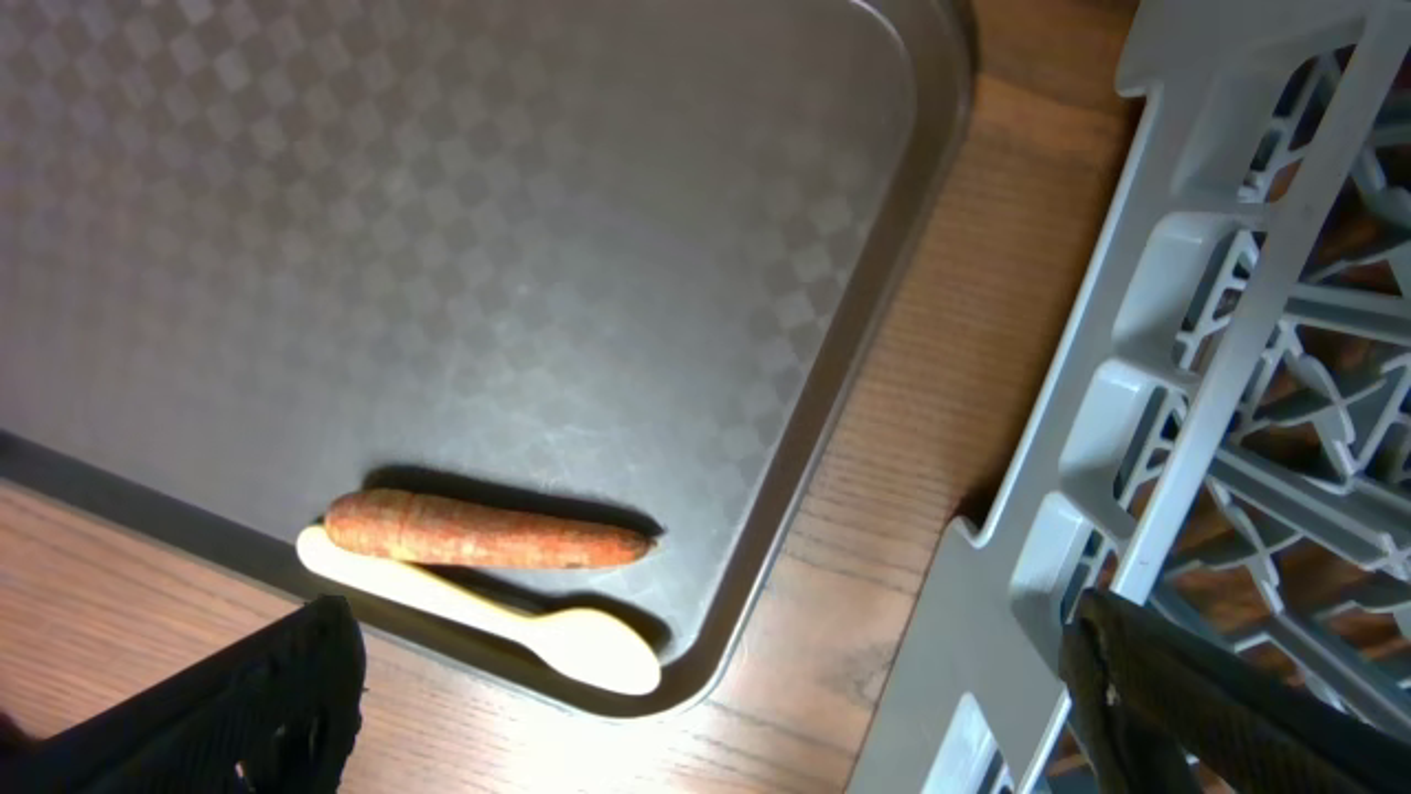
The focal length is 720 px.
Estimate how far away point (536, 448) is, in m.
0.282
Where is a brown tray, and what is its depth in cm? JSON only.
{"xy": [468, 250], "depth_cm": 26.6}
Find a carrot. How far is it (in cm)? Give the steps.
Pixel: (400, 526)
Edge pixels: (327, 514), (630, 562)
Apparent span = √((630 - 327)² + (562 - 514)²) = 307 px
Physical span ≈ 11.7 cm
Distance = focal length × physical span / apparent span = 720 × 11.7 / 307 = 27.4 cm
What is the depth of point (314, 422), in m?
0.291
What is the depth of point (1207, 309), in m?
0.224
